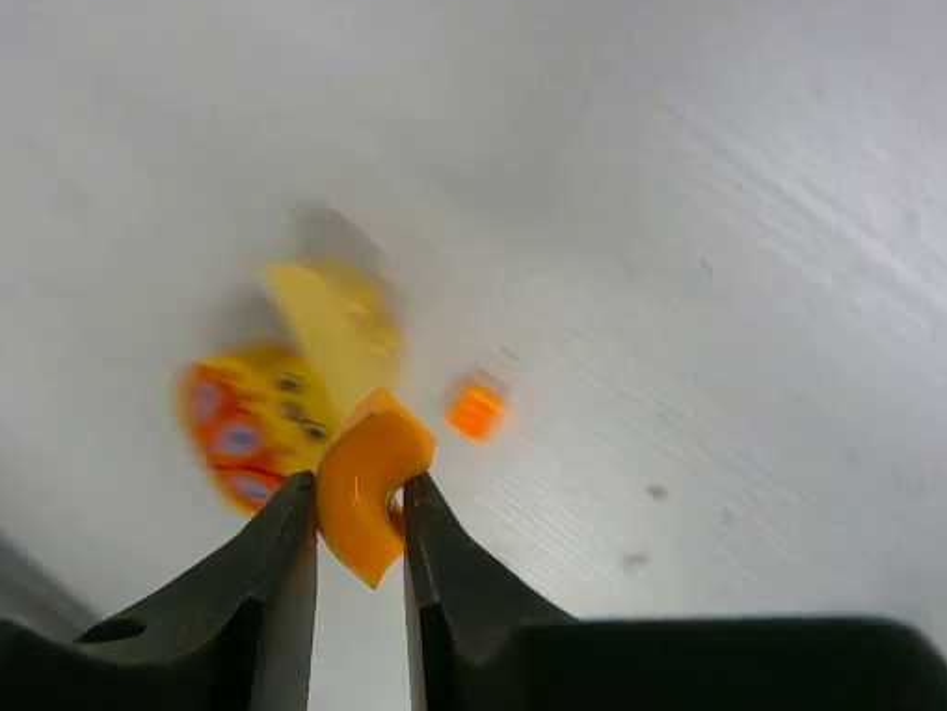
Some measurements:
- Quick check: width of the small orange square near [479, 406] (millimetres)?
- I'd say 17 mm.
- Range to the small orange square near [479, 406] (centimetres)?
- Roughly 25.8 cm.
